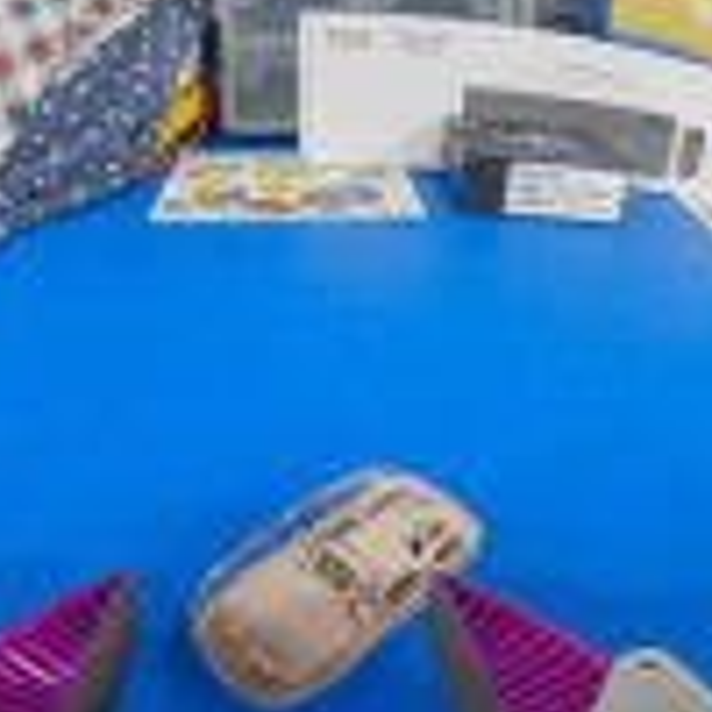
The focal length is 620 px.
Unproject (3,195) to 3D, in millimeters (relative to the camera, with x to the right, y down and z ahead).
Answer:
(-265, -123, 409)

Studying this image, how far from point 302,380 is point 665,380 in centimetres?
20.5

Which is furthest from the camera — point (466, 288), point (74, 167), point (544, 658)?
point (74, 167)

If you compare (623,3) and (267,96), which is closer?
(623,3)

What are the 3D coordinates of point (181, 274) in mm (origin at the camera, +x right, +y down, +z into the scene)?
(-112, -53, 392)

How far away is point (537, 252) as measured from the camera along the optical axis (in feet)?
1.447

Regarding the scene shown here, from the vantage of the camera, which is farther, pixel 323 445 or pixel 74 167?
pixel 74 167

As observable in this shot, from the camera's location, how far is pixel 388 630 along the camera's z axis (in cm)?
19.9

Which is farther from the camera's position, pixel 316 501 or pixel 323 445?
pixel 323 445

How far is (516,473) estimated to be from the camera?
0.267 meters

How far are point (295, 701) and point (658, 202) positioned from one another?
554 mm

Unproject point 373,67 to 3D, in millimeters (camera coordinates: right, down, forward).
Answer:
(21, -246, 496)

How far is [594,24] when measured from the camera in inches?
19.25

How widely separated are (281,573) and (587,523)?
13.0 centimetres

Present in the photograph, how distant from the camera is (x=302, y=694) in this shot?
0.590ft

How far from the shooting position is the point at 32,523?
0.745 ft

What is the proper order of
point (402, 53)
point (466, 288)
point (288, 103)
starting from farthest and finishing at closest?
point (288, 103) → point (402, 53) → point (466, 288)

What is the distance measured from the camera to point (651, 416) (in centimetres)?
30.1

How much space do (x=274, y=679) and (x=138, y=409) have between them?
0.156 m

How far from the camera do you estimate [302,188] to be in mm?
506

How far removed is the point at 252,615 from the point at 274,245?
0.941 ft

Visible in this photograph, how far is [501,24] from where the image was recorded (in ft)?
1.578

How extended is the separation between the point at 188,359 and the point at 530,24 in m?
0.459
